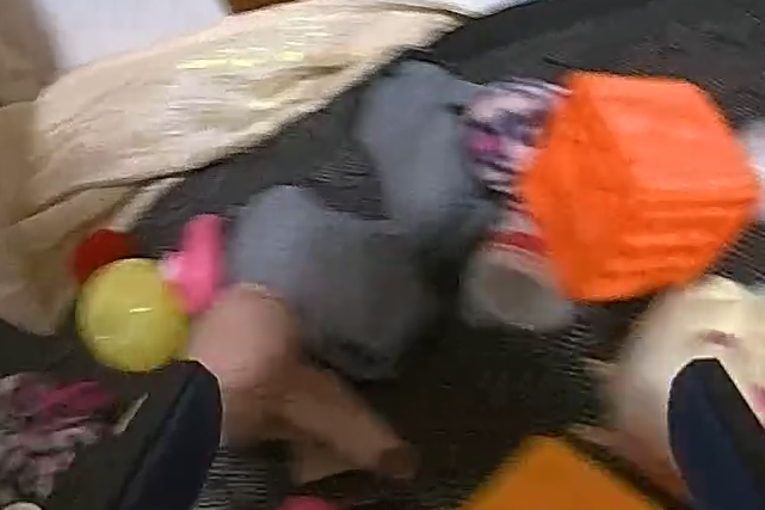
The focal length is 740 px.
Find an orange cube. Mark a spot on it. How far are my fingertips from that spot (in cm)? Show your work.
Where the fingertips would meet: at (449, 375), depth ≈ 12.9 cm
Orange cube: at (639, 188), depth ≈ 20.2 cm
Ahead = object depth − fingertip depth = 20.2 − 12.9 = 7.3 cm
Right of the fingertips ≈ 5.4 cm
Down from the fingertips ≈ -3.2 cm
Distance = √(ahead² + right² + down²) = √(7.3² + 5.4² + (-3.2)²) = 9.6 cm
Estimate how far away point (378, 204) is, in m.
0.360
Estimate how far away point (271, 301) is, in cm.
25.5
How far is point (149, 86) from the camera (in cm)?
46.7
